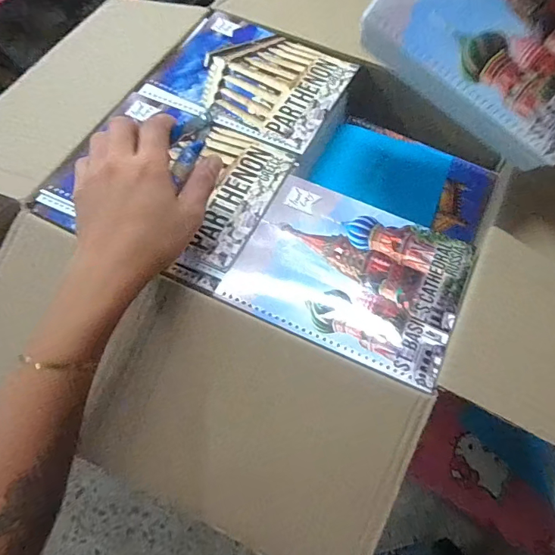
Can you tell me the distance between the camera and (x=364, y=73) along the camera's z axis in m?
0.504

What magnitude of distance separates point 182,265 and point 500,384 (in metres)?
0.294

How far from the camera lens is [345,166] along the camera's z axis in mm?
480

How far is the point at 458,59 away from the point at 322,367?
0.274 metres

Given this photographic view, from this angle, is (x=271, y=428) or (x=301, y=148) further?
(x=301, y=148)

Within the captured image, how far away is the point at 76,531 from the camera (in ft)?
4.699

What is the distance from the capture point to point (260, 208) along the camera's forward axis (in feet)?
1.368

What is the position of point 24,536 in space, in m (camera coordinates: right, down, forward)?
(-0.162, 0.169, 0.310)

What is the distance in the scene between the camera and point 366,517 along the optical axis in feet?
1.110

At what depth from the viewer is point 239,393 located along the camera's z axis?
1.201 feet

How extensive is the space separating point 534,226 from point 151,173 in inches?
14.00

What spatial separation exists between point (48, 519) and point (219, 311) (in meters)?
0.185

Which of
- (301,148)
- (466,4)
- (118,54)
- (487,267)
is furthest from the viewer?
(118,54)

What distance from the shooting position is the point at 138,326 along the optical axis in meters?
0.391

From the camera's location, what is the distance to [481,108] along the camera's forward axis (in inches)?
12.90

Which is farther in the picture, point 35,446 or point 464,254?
point 464,254

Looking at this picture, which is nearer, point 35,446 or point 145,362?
point 35,446

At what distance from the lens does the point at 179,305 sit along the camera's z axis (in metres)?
0.382

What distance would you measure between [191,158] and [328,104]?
0.193m

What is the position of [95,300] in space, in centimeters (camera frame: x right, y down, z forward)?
(-12.4, 1.5, 31.8)

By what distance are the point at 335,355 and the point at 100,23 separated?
542 mm

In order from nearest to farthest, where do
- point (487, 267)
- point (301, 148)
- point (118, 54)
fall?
point (487, 267)
point (301, 148)
point (118, 54)

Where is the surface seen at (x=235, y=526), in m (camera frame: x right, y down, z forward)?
(-0.031, 0.199, 0.356)
